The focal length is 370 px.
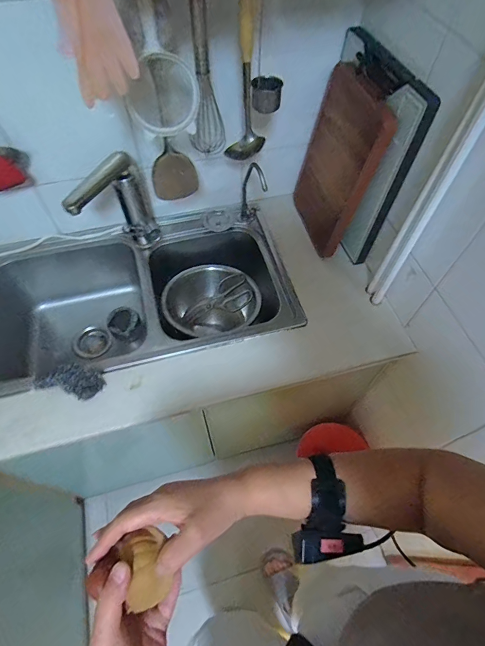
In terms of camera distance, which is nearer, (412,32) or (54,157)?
(412,32)

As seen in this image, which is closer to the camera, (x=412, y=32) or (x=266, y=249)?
(x=412, y=32)

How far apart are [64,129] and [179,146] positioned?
0.244m

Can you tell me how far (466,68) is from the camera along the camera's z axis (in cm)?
53.1

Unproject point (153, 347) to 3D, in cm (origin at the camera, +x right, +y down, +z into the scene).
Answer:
(-19.3, 5.3, 79.1)

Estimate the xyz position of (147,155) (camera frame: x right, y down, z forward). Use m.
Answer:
(-0.216, -0.380, 0.827)

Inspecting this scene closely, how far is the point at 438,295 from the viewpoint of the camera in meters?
0.687

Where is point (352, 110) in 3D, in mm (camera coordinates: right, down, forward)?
(220, -428, 734)

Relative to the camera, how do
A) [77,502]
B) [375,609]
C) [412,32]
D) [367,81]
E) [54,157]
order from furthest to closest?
[77,502] > [54,157] > [367,81] > [412,32] > [375,609]

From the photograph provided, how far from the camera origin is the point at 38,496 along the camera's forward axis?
1135 mm

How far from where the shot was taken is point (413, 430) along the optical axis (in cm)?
84.6

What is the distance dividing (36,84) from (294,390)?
1.046 meters

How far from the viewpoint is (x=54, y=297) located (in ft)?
3.421

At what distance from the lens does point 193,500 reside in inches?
14.04

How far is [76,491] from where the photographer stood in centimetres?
122.3

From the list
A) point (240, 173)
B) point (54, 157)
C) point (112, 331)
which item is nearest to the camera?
point (54, 157)

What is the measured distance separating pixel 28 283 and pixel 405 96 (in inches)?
38.50

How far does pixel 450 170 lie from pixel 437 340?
1.056 feet

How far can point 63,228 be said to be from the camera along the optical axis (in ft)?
3.028

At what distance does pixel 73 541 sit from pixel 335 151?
134.9 centimetres

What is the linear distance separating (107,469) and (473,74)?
1436 mm

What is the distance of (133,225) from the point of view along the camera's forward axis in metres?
0.845

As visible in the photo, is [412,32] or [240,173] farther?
[240,173]
